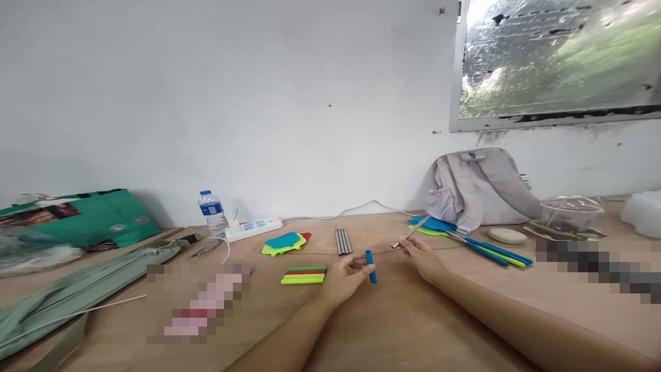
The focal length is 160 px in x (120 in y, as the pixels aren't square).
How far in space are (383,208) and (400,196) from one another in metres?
0.108

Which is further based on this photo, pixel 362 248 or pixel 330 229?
pixel 330 229

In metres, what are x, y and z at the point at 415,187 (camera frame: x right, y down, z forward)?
(0.356, -0.003, 0.729)

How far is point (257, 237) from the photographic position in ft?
1.972

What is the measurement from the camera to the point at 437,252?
1.407ft

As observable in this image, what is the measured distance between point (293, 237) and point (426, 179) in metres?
0.630

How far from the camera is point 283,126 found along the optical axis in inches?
23.98

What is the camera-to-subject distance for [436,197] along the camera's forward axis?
60.2 centimetres

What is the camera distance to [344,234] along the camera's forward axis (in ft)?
1.874

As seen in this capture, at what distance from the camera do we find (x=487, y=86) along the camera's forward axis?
6.382 m

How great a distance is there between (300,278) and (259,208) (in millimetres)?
474

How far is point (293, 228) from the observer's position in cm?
64.8

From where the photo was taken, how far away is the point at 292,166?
65.1cm

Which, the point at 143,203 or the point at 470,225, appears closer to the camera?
the point at 470,225

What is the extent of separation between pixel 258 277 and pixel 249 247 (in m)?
0.183

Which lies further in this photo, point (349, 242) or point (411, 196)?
point (411, 196)

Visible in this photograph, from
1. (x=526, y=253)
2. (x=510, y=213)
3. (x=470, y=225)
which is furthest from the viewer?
(x=510, y=213)

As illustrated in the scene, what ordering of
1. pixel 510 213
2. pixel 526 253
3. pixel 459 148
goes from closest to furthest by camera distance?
pixel 526 253 < pixel 510 213 < pixel 459 148

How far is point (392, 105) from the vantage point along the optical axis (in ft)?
2.014

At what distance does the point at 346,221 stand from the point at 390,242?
23.0 cm

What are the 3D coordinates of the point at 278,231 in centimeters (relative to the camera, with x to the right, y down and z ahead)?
(-22.0, 22.1, 63.6)

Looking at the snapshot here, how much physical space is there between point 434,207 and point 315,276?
20.01 inches

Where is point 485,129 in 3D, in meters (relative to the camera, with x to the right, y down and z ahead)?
(0.659, -0.337, 0.722)
